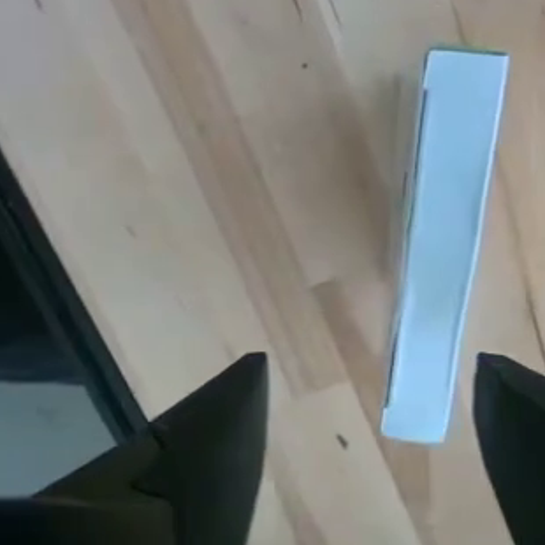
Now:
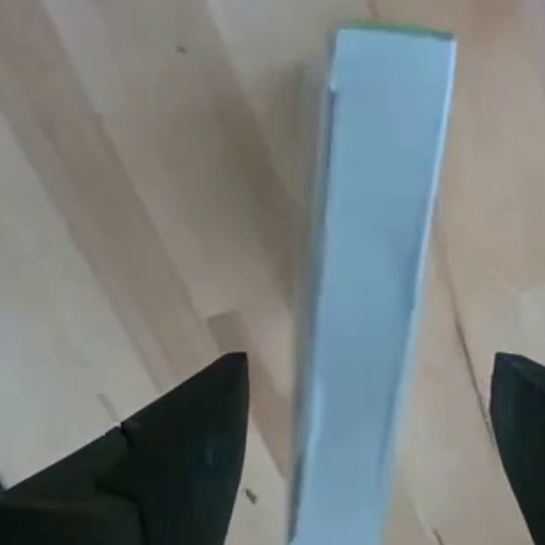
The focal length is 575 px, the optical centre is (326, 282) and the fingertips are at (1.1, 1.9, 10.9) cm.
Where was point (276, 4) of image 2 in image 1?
[382, 29]
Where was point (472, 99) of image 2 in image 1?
out of view
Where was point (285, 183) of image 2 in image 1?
[383, 175]
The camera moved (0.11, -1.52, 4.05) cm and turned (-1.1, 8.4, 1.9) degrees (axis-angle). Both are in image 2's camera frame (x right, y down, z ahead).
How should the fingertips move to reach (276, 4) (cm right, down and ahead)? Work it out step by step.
In image 1: (382, 29)
Lens distortion: small
Without the rotation = (382, 29) rotated by (1.1, -8.4, -1.9) degrees = (289, 16)
Shift in x = 289 - 276 = 13 px
Pixels from centre = 289 - 326 = -37 px
Depth = (focal length * move right - pixels from centre * move ahead) / shift = (575 * 0.11 - (-37) * 4.05) / 13 = (63.25 - (-149.85)) / 13 = 213.1 / 13 = 16.4 cm
Right of the camera = (x - centre x) * depth / focal length = (276 - 326) * 16.4 / 575 = -1.4 cm
Down from the camera = (y - centre y) * depth / focal length = (4 - 282) * 16.4 / 575 = -7.9 cm
From the fingertips = (right, down, depth) - fingertips = (-1.4, -7.9, 16.4) - (1.1, 1.9, 10.9) = (-2.5, -9.8, 5.5) cm
Would closing now pinch that exact spot? no
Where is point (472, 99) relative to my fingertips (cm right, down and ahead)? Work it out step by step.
In image 1: out of view, so can't triangulate
Depth: about 18.5 cm
Right of the camera = (x - centre x) * depth / focal length = (472 - 326) * 18.5 / 575 = 4.7 cm
Down from the camera = (y - centre y) * depth / focal length = (99 - 282) * 18.5 / 575 = -5.9 cm
From the fingertips = (right, down, depth) - fingertips = (4.7, -5.9, 18.5) - (1.1, 1.9, 10.9) = (3.6, -7.8, 7.6) cm
Would closing now pinch that exact spot? no
